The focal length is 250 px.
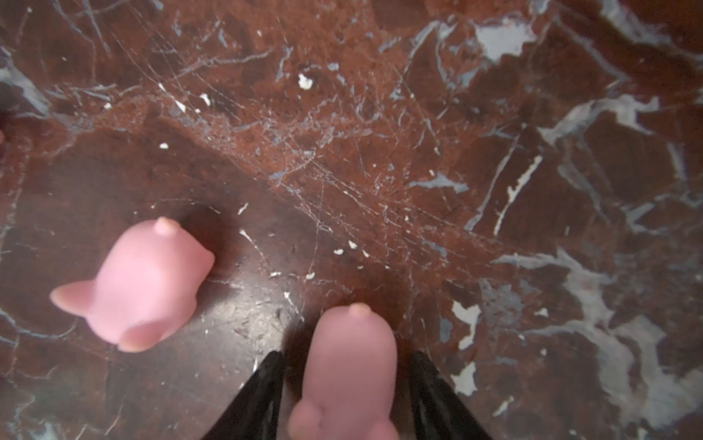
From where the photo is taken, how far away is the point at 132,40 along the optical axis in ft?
0.35

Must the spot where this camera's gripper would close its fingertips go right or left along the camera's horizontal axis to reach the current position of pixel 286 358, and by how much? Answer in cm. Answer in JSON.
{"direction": "left", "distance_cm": 2.1}

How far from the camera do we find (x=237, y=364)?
10.3cm

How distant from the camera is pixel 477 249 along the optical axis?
9.6cm

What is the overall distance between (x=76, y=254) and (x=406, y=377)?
0.488 ft

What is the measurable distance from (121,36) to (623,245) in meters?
0.22

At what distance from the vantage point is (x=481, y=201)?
0.10 metres

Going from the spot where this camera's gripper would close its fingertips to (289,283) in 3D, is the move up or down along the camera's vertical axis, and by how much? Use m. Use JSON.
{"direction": "up", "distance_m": 0.027}

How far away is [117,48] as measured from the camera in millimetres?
107

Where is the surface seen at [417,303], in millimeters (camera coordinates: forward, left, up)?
(97, -30, -30)

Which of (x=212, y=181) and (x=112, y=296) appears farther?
(x=212, y=181)

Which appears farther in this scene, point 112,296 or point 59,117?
point 59,117

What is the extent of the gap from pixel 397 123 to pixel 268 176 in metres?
0.06

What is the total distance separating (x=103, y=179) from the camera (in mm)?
107

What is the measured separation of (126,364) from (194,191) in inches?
2.99

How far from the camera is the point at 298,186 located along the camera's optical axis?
0.10 meters

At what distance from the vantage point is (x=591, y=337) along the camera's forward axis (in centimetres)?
9.3

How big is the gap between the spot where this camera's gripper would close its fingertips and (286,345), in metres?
0.02

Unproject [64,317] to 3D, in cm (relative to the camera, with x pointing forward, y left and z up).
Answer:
(10.9, 12.2, -3.9)

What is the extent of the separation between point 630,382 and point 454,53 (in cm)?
13.3

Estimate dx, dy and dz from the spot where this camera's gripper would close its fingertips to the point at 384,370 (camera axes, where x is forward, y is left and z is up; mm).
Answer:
(-12, -15, 4)

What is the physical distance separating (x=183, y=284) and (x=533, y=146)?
0.14 metres

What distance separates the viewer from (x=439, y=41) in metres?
0.10

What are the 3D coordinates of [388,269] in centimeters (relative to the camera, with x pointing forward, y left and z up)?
(9.8, -1.8, -1.8)
